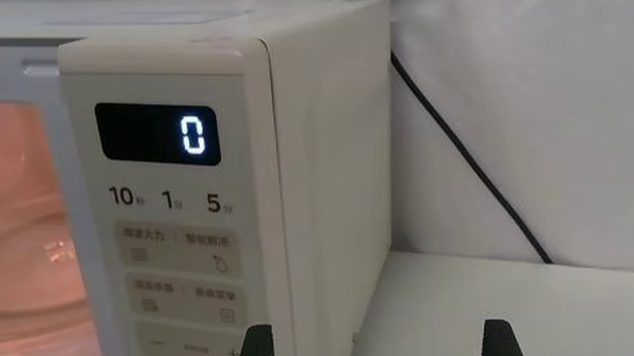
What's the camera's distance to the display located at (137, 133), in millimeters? 206 millimeters
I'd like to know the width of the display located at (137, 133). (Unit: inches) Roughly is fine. 1 inch
